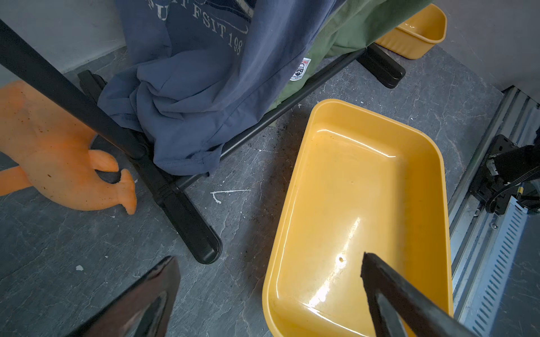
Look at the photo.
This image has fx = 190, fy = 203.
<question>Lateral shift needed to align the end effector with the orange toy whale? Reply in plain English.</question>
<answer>The side offset from the fingertips to the orange toy whale works out to 30cm to the left.</answer>
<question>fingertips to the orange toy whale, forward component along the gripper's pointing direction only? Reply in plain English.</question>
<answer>For the fingertips to be even with the orange toy whale, the arm must advance 17cm.</answer>
